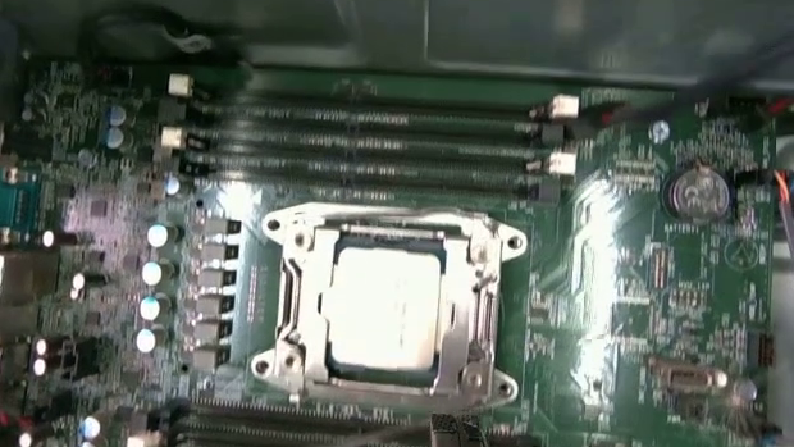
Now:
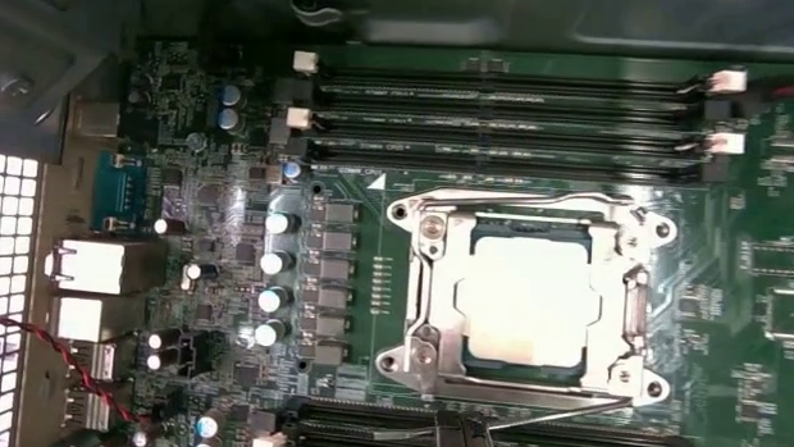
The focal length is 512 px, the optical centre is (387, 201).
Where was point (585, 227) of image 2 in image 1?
[441, 239]
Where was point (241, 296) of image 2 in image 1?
[128, 304]
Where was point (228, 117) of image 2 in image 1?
[114, 136]
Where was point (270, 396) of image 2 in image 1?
[154, 398]
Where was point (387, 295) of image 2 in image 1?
[262, 302]
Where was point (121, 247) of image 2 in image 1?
[1, 258]
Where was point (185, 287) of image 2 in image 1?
[73, 296]
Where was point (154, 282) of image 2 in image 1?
[46, 290]
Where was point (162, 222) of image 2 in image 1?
[49, 234]
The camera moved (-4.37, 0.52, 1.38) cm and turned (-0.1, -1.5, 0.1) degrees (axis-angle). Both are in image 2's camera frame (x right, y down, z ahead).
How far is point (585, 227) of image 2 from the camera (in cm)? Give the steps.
In image 1: (441, 239)
Lens distortion: small
Corrected for the turn = (441, 239) rotated by (0.1, 1.5, -0.1) degrees = (455, 238)
Shift in x = 455 - 585 = -130 px
Pixels from centre = 455 - 387 = 68 px
Depth = (focal length * move right - pixels from centre * move ahead) / shift = (512 * (-4.37) - 68 * 1.38) / (-130) = (-2237.44 - 93.84) / (-130) = -2331.28 / (-130) = 17.9 cm
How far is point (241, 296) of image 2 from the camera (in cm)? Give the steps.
In image 1: (128, 304)
Lens distortion: small
Corrected for the turn = (128, 304) rotated by (0.1, 1.5, -0.1) degrees = (145, 302)
Shift in x = 145 - 241 = -96 px
Pixels from centre = 145 - 387 = -242 px
Depth = (focal length * move right - pixels from centre * move ahead) / shift = (512 * (-4.37) - (-242) * 1.38) / (-96) = (-2237.44 - (-333.96)) / (-96) = -1903.48 / (-96) = 19.8 cm
